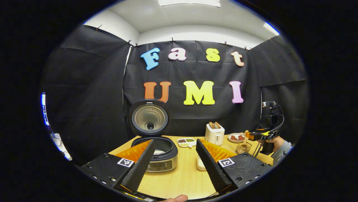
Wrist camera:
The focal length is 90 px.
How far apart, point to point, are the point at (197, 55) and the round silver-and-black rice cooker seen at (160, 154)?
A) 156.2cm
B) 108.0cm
B

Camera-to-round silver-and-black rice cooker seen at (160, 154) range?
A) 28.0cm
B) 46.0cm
A

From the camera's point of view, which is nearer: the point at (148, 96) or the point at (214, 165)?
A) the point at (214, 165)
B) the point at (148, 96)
A

